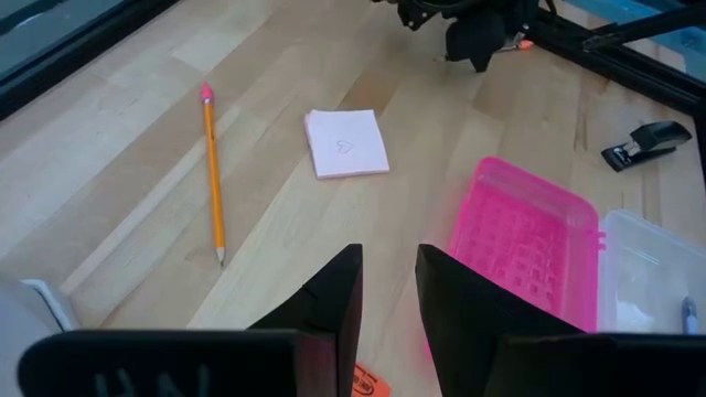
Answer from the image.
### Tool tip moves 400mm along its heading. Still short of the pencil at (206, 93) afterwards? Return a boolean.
False

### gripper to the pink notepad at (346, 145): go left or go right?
Left.

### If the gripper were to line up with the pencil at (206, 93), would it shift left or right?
Left.

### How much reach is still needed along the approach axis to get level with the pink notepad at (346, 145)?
Roughly 27.0cm.

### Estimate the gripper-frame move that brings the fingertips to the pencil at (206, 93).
16.6cm to the left / 3.6cm up / 28.8cm forward.

